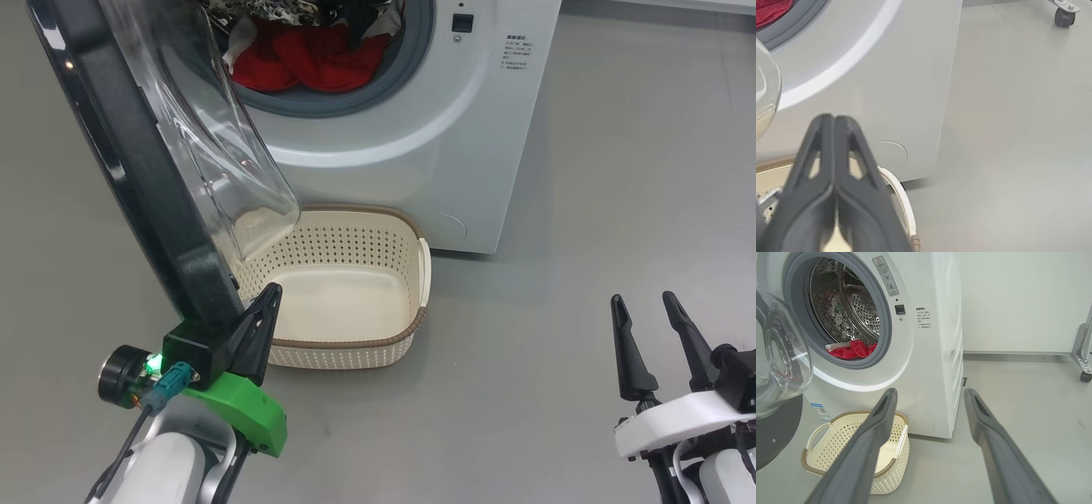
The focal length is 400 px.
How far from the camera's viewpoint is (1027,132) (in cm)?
89.1

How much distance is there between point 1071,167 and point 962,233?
11.52 inches

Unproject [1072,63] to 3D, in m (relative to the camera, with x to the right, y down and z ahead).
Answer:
(0.360, -0.157, 1.085)

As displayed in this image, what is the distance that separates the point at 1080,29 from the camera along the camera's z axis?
3.905 feet

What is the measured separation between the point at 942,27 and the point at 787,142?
232 mm

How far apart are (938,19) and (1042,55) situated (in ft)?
2.300

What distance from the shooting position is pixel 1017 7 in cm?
124.8

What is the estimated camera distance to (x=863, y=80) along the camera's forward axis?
0.466 metres

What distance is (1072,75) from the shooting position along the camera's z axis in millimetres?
1047

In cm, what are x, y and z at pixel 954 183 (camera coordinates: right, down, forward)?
(5.0, 9.9, 73.9)

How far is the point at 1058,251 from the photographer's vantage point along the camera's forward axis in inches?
26.85

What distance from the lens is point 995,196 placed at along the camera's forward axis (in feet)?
2.424

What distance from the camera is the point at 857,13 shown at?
0.418 m

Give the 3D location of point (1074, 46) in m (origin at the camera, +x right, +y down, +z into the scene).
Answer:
(0.385, -0.212, 1.139)

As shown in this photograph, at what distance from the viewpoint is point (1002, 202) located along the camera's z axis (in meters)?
0.731
